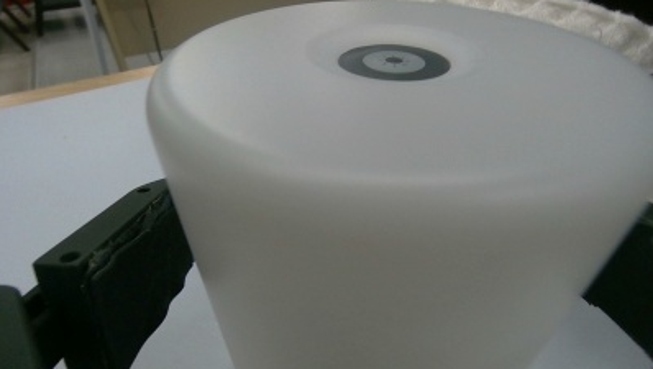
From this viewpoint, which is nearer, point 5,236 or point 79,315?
point 79,315

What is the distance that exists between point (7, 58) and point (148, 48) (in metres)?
1.773

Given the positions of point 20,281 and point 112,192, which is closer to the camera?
point 20,281

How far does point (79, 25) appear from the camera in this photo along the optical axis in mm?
2997

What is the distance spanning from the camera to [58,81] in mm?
2122

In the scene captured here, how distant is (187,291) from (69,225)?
9.2 centimetres

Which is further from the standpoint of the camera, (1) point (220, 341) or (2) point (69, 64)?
(2) point (69, 64)

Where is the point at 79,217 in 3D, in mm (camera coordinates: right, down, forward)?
(-142, 19, 206)

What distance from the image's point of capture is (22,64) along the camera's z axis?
2330 mm

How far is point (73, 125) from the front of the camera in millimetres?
288

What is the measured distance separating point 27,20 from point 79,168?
394.5 cm

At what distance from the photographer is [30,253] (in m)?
0.187

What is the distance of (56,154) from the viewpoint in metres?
0.257

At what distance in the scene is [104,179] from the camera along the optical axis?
0.767ft

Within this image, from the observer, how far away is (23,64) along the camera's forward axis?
232.9cm

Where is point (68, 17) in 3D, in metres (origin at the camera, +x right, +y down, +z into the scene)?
(-2.332, -1.513, 3.225)

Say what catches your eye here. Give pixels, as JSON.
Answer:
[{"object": "small dark ring", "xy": [392, 63]}]

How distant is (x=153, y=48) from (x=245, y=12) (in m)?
0.410
